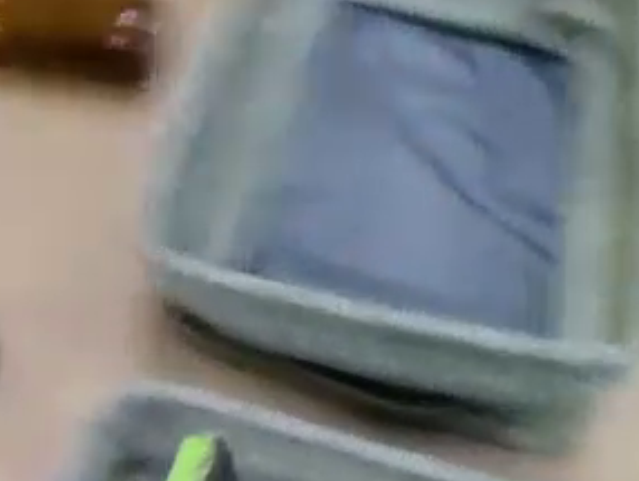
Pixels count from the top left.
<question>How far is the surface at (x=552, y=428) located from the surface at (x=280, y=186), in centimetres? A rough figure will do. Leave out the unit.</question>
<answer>19</answer>
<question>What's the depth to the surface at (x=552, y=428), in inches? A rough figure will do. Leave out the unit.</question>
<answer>15</answer>
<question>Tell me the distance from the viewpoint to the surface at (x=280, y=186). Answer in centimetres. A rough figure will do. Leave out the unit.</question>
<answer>44</answer>
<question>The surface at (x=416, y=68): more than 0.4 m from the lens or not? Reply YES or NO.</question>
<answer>YES</answer>
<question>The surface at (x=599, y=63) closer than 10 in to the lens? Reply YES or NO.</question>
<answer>NO</answer>
